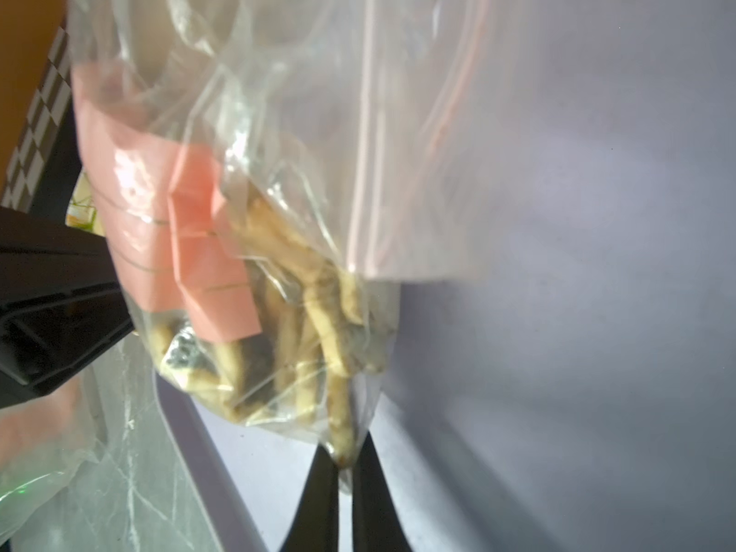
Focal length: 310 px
Less than 2 in between the lens and the surface at <23, 350>? True or false?
false
Estimate depth: the surface at <59, 234>. [inches] Round it.
4 in
The surface at <507, 521> and the surface at <86, 525>: which is further from the camera?
the surface at <86, 525>
From where this photo was taken, how far away is the surface at <641, 318>? [inches] Round it.
3 in
What distance separates the surface at <507, 521> from the surface at <59, 234>? [inches] Round it.
7 in
Estimate how far from the lens the surface at <660, 498> is. [inches] Round it.
3 in
How far back from the lens is the surface at <701, 359>? [inches] Round it.
3 in
